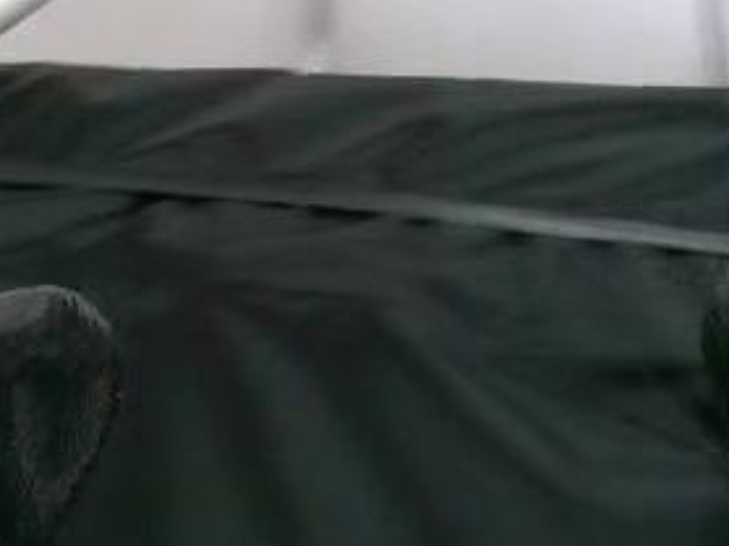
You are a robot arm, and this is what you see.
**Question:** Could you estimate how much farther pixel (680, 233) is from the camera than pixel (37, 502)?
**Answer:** by 0.27 m

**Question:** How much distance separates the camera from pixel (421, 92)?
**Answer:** About 0.44 m.

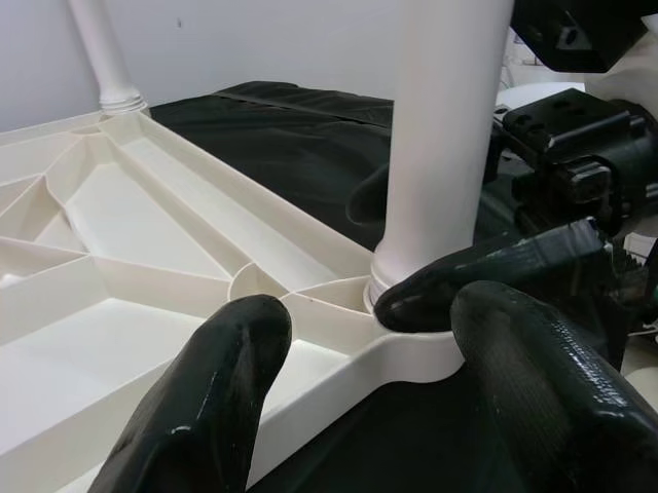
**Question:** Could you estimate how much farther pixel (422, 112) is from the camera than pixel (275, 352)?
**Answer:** by 0.06 m

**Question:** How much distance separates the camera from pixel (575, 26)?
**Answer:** About 0.13 m.

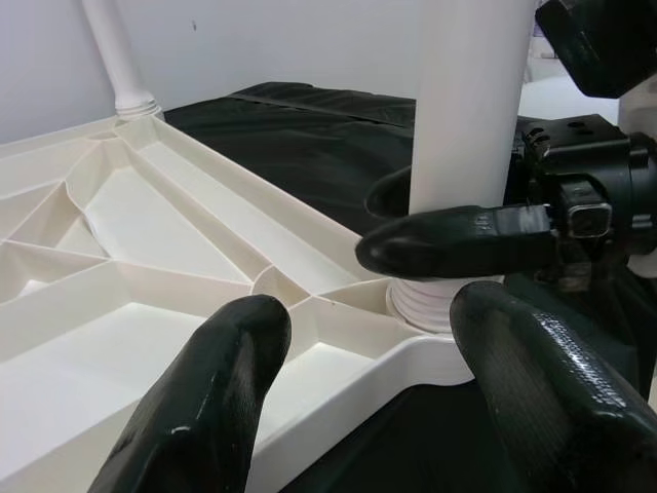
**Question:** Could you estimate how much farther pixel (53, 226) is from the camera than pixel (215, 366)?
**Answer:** by 0.24 m

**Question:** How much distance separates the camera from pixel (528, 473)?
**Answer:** About 0.07 m.

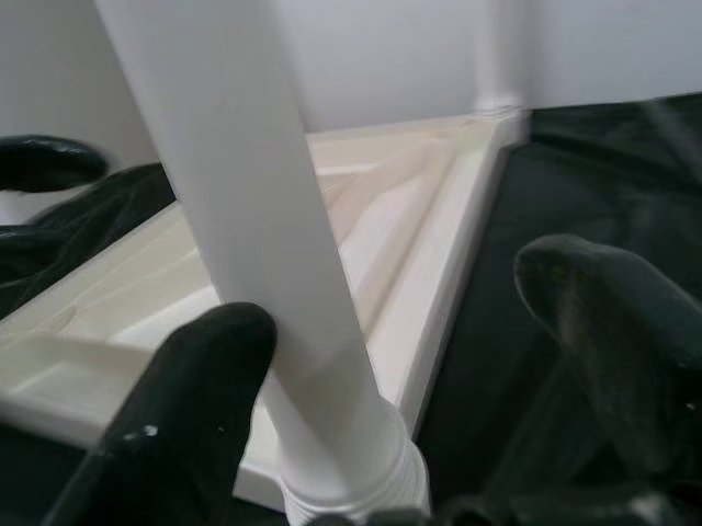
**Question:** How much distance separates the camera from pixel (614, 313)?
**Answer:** About 0.07 m.

